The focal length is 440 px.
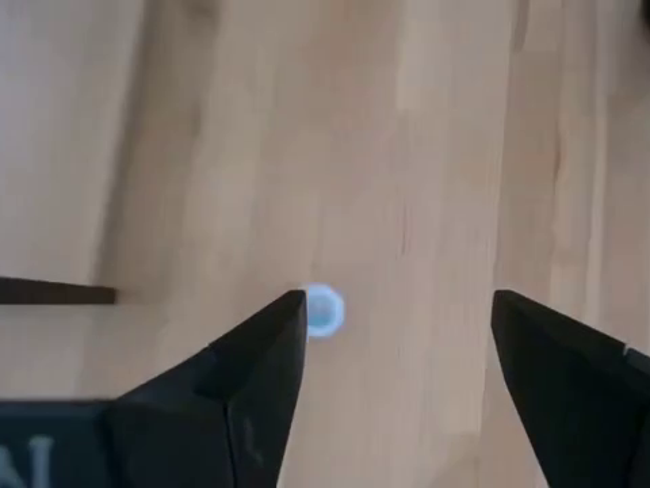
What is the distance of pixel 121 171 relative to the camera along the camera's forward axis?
0.310m

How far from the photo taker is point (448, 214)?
0.331 m

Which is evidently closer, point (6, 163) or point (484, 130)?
point (6, 163)

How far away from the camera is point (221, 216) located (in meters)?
0.313

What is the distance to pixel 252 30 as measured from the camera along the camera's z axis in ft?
1.095

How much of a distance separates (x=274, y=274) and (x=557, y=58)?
304 millimetres

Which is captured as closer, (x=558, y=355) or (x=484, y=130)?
(x=558, y=355)

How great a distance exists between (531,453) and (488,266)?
143mm

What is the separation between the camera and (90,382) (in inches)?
11.40

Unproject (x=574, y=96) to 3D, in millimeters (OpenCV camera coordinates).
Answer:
(216, -127, 358)

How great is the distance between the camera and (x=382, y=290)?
0.318 m

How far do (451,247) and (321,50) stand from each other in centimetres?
18.3

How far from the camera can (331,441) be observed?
30.0cm

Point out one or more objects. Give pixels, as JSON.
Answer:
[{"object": "bottle", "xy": [322, 311]}]

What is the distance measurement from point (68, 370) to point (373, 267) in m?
0.212

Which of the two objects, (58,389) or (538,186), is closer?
(58,389)

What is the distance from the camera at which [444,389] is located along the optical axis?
0.313 m

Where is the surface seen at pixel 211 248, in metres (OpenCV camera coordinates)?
(-0.078, 0.003, 0.309)
